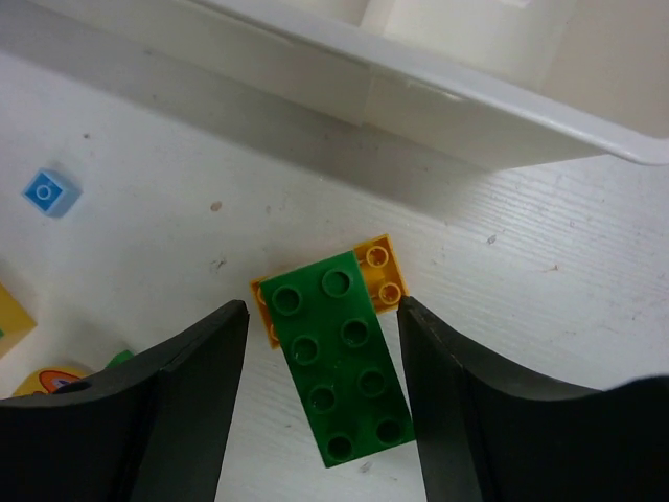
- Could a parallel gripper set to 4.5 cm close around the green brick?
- yep
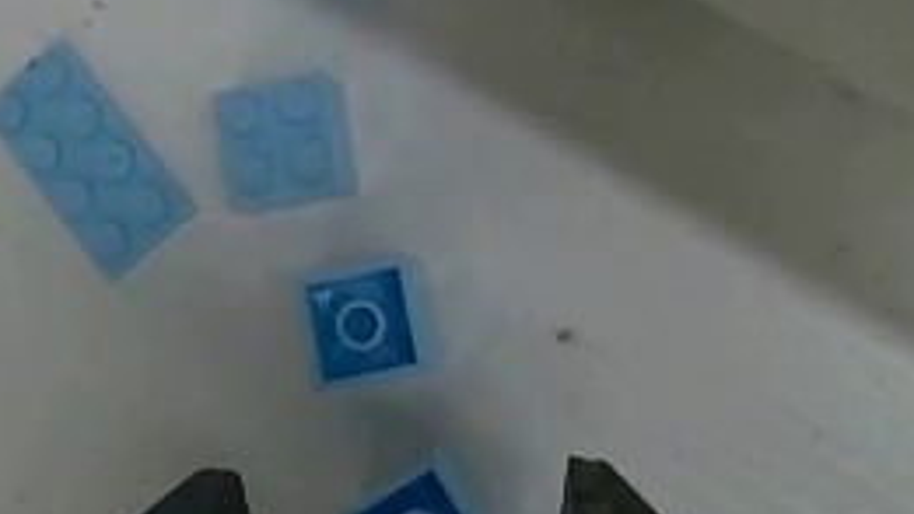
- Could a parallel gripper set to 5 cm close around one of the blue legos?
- yep
